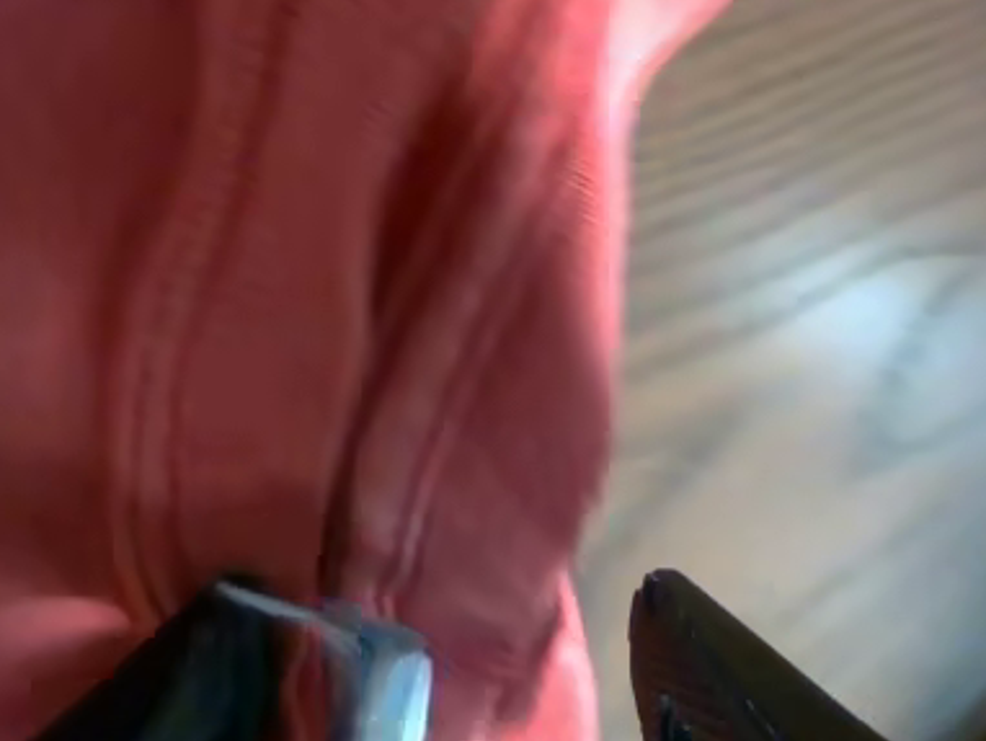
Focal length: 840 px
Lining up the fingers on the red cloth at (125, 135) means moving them 1in to the left and 2in up.
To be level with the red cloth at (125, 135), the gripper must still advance 1in.
